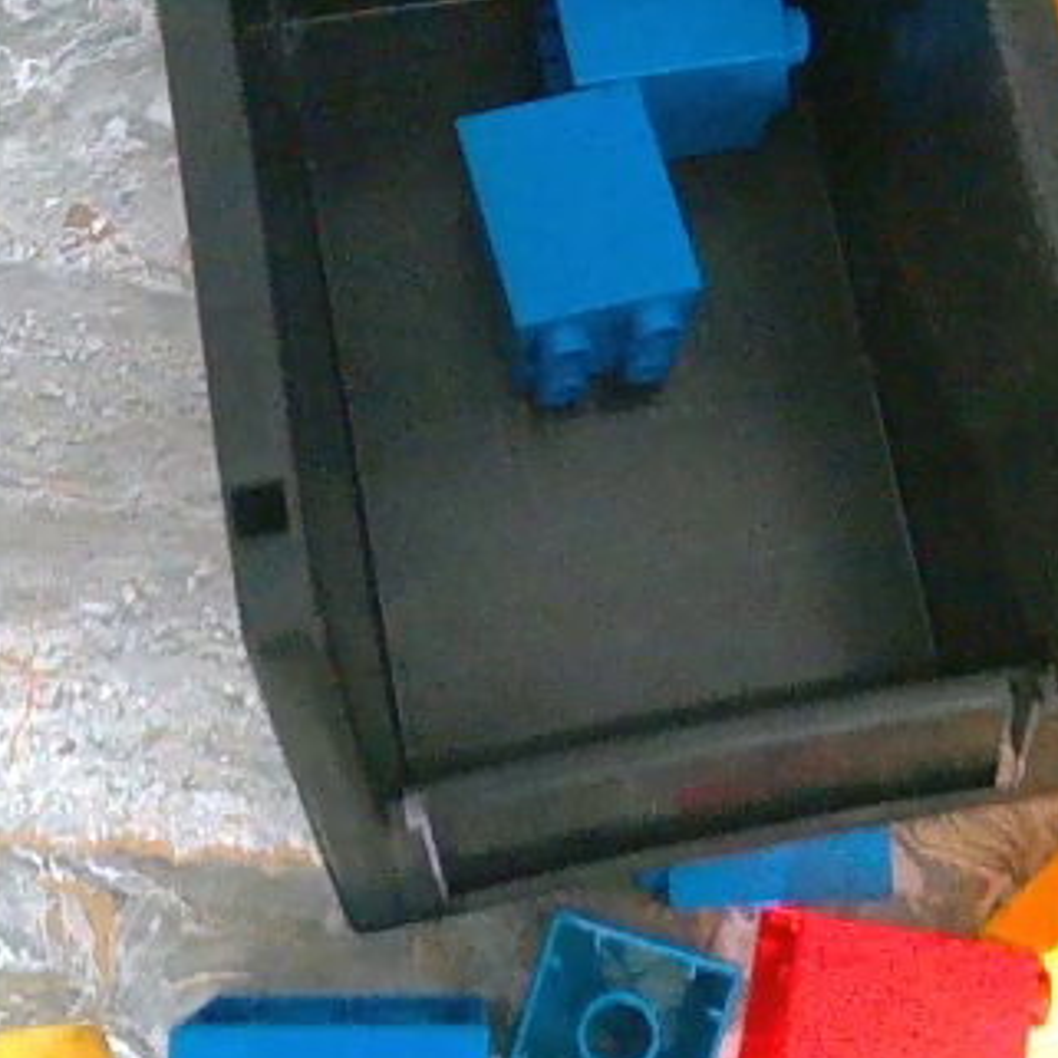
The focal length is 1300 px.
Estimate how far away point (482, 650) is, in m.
0.232
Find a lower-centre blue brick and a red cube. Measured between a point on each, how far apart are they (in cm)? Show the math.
Lower-centre blue brick: at (568, 173), depth ≈ 21.2 cm
Red cube: at (881, 1029), depth ≈ 19.9 cm
Offset across the image ≈ 14.5 cm
Depth offset = 21.2 - 19.9 = 1.3 cm
Total distance = √(offset across the image² + depth offset²) = √(14.5² + 1.3²) = 14.6 cm
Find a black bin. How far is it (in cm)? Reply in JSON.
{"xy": [832, 585], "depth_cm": 23.8}
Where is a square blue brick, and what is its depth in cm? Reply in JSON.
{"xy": [617, 1039], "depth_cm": 21.0}
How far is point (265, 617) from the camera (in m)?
0.156
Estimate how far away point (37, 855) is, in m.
0.225
